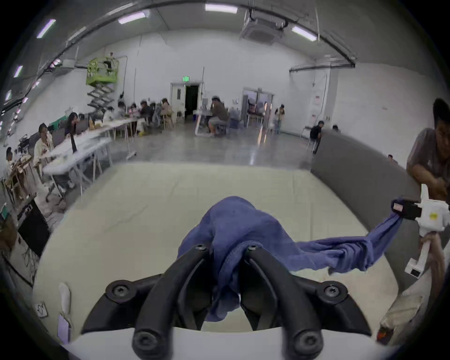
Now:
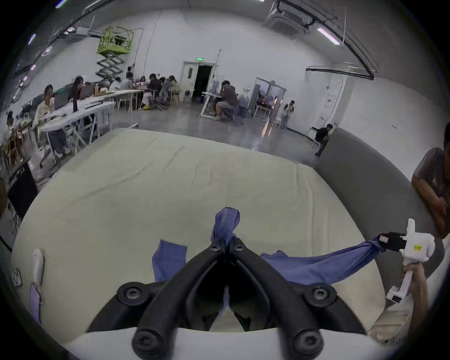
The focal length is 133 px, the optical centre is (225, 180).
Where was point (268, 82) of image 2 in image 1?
[255, 91]
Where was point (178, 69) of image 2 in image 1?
[167, 91]
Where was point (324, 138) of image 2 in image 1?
[318, 135]
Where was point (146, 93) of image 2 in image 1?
[140, 120]
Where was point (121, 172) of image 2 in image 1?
[129, 207]
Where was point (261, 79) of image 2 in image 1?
[247, 89]
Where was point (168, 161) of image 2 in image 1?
[171, 190]
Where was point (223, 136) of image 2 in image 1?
[220, 152]
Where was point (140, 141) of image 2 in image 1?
[141, 173]
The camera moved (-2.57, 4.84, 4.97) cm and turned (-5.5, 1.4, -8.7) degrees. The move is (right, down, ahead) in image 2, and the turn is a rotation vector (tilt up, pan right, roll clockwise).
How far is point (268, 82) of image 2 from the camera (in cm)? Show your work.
In image 1: (255, 91)
Lens distortion: too large to triangulate
Depth ~ 517.8 cm
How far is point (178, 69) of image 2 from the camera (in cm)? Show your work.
In image 1: (167, 91)
Lens distortion: too large to triangulate
Depth ~ 447.8 cm
